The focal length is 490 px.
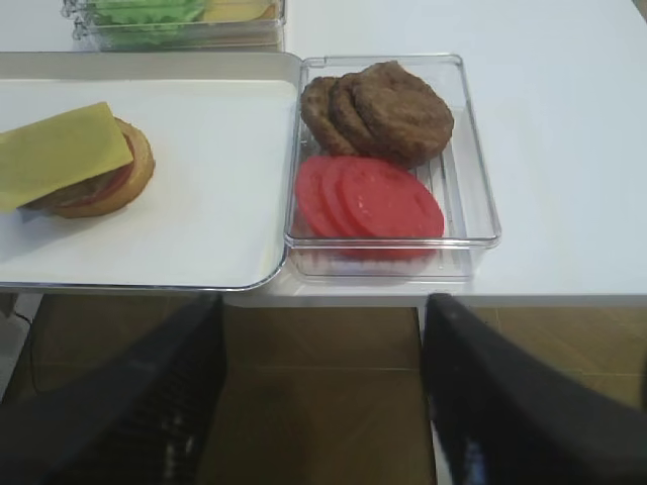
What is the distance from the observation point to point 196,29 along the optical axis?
0.460m

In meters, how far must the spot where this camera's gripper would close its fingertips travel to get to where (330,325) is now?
1.059

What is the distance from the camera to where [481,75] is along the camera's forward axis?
47.0cm

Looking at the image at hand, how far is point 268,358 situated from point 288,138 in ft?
2.612

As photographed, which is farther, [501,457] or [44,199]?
[44,199]

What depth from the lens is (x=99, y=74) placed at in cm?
47.6

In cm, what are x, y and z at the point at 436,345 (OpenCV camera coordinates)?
(2.5, 2.7, 11.3)

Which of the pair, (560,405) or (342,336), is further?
(342,336)

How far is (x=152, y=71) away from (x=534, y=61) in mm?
366

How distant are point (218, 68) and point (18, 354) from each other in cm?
90.5

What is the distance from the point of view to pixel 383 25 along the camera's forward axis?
52.1 cm

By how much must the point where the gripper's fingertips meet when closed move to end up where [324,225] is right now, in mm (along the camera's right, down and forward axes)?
(-1, -26, 197)

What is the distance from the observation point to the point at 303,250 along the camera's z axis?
0.316 meters

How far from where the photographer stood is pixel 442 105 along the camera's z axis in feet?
1.314

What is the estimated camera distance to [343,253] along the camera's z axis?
1.044ft

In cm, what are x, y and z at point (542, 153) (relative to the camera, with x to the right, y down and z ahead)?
(17.7, -6.1, 40.7)

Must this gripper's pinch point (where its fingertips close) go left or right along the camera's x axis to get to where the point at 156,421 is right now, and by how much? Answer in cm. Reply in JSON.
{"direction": "left", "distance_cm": 2.7}

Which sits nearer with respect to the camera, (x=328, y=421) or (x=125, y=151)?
(x=125, y=151)

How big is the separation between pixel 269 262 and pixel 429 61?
0.217 metres

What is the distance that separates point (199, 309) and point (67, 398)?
0.037 meters

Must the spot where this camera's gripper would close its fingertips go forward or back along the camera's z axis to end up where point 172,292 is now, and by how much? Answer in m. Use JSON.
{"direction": "forward", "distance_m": 0.191}

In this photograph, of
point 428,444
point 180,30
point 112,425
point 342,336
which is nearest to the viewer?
point 112,425

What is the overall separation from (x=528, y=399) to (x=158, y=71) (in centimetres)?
47.4

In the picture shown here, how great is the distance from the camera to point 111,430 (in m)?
0.064

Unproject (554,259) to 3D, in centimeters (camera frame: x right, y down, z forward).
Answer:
(15.9, 2.2, 34.7)

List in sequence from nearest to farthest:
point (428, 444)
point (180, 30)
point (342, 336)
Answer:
point (180, 30), point (428, 444), point (342, 336)

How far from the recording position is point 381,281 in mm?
339
